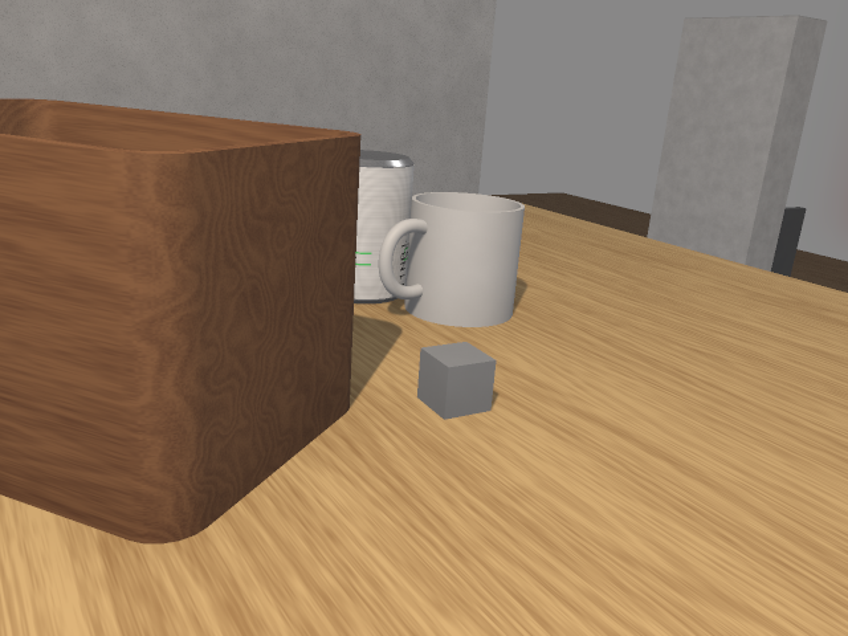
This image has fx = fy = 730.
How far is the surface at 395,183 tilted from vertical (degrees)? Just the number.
0
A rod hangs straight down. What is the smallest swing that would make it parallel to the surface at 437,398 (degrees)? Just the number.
0
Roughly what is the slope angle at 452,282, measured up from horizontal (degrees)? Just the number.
90
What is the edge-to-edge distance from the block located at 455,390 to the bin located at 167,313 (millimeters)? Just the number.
39
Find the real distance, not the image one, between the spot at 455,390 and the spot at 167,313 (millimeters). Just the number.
176
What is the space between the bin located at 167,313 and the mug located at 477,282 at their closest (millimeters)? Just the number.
117
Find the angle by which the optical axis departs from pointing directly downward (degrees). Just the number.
72
